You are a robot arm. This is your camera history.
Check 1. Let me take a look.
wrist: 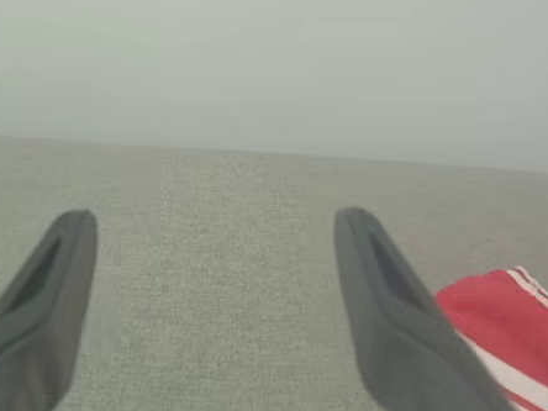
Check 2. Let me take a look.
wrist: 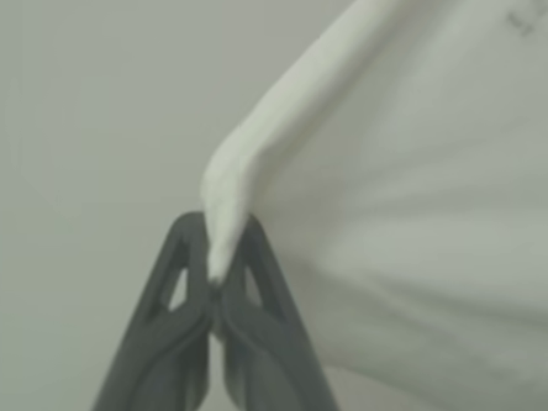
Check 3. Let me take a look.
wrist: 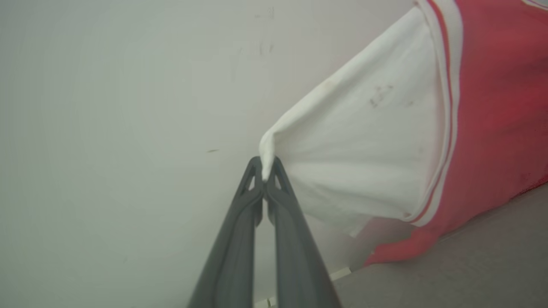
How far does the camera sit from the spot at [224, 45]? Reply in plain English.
The distance between the lens and the spot at [224, 45] is 156mm.
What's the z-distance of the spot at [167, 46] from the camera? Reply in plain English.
From the lens, the spot at [167, 46] is about 149mm away.
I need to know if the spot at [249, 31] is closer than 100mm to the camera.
no
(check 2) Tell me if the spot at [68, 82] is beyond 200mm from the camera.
yes
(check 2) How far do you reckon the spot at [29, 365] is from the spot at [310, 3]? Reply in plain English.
A straight line from the spot at [29, 365] to the spot at [310, 3] would be 294mm long.
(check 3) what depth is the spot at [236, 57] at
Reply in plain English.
The camera is separated from the spot at [236, 57] by 160mm.
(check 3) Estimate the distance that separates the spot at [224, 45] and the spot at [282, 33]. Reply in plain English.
The vector from the spot at [224, 45] to the spot at [282, 33] has a length of 44mm.
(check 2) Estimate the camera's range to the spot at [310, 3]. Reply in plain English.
The spot at [310, 3] appears at a camera distance of 349mm.
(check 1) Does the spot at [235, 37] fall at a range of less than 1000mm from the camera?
yes
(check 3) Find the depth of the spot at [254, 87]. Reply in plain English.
The range from the camera to the spot at [254, 87] is 170mm.
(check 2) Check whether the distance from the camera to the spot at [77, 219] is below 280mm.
no
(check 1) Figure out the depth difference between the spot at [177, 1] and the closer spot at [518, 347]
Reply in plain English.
The range offset of the spot at [177, 1] beyond the spot at [518, 347] is 297mm.
